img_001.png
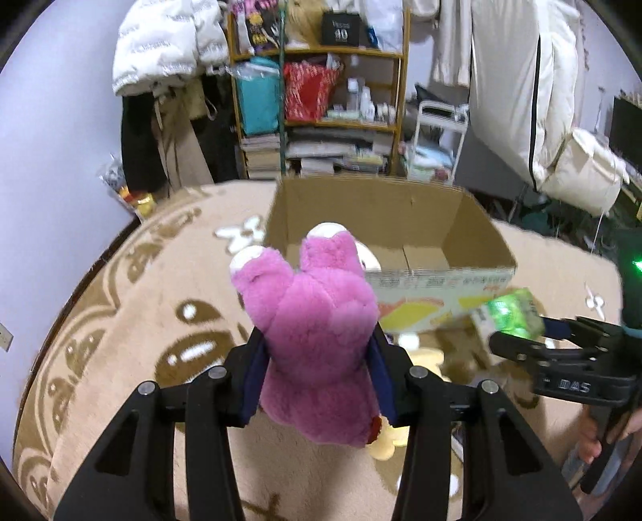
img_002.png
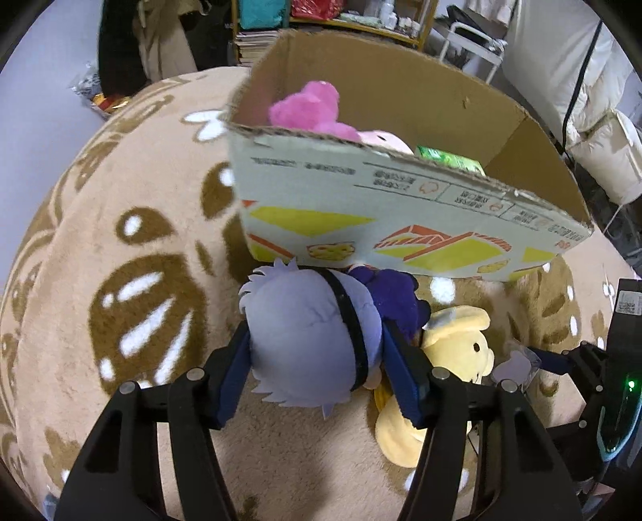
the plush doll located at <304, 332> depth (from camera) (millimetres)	89
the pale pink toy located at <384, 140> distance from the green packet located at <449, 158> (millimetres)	83
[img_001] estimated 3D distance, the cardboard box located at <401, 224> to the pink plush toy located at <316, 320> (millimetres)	266
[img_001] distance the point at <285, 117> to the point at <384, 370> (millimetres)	1025
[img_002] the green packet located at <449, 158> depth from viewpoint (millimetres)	188
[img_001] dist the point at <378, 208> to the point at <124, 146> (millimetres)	1029
